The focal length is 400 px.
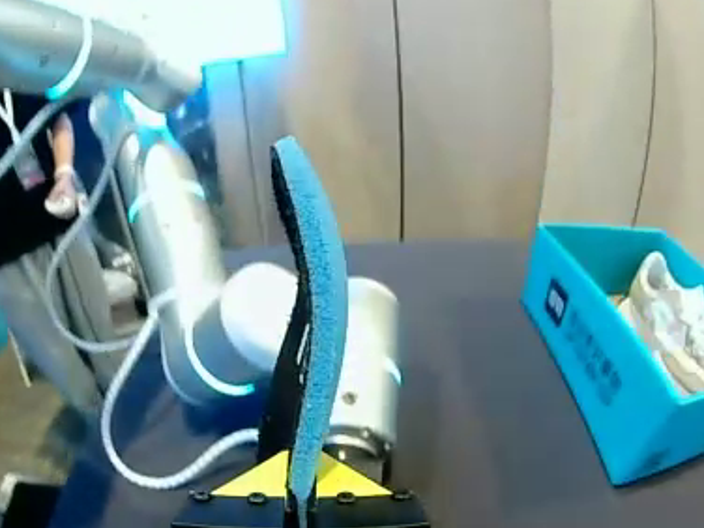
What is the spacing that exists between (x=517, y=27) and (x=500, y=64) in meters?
0.197

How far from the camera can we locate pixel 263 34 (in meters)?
1.443

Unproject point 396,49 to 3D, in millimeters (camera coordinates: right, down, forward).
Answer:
(216, -945, 1550)

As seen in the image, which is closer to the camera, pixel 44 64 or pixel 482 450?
pixel 44 64

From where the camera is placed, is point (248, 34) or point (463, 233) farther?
point (463, 233)

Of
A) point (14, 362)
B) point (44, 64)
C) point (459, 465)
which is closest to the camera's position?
point (44, 64)

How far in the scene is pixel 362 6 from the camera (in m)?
1.468

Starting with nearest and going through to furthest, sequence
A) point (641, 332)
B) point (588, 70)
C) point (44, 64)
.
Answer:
point (44, 64) < point (641, 332) < point (588, 70)

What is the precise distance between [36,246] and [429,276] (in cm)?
106.2

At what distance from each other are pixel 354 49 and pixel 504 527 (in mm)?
1753

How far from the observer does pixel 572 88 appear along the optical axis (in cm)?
141.3

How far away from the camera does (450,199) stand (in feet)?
6.021

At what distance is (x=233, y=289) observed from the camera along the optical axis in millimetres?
334

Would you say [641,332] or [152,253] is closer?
[152,253]

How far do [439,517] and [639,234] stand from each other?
0.590 m

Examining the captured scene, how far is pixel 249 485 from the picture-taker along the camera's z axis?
85 mm

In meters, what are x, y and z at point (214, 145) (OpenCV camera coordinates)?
(-0.694, -0.634, 1.899)

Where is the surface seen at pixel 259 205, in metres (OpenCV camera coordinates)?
(-0.480, -0.316, 2.020)

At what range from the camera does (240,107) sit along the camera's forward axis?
5.769ft

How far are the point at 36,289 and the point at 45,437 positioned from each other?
793 mm

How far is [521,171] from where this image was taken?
164.9cm

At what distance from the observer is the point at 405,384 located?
484mm

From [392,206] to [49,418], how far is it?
1.897 meters
